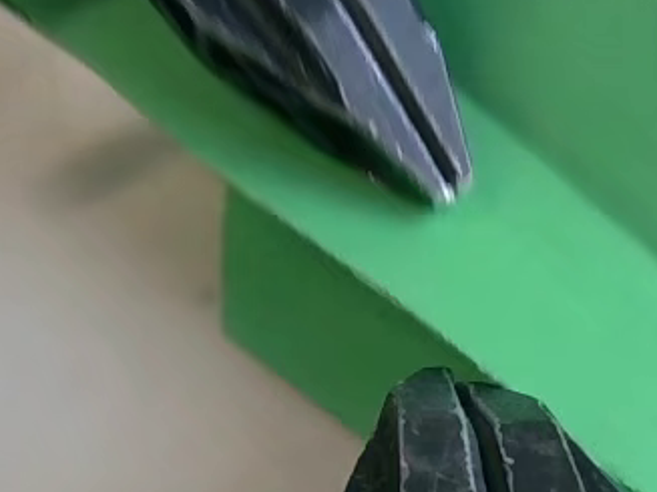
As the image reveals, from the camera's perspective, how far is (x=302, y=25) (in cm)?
10.8

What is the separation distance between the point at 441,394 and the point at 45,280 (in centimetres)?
9.1

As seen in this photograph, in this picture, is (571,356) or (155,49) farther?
(155,49)

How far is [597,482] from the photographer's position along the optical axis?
6.8 centimetres

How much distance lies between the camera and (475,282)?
0.11 m

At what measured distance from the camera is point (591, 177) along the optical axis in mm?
118

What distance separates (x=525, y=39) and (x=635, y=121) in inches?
0.86

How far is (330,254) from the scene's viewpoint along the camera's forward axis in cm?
11.0

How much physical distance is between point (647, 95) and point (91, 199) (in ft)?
0.34

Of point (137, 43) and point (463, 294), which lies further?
point (137, 43)

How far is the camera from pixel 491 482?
0.224 feet

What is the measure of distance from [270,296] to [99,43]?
0.155 ft

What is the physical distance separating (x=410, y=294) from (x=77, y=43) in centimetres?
6.6

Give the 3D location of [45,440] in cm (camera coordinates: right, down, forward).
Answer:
(-4.7, 3.2, 13.2)

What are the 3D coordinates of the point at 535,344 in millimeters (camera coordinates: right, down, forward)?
(28, 13, 105)

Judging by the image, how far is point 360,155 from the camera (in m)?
0.11

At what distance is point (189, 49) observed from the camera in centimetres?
12.1

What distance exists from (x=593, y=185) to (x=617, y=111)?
0.01m

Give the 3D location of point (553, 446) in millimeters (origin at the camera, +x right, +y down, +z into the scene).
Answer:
(22, 19, 72)

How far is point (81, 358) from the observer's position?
0.14m

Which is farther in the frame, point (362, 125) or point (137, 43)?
point (137, 43)
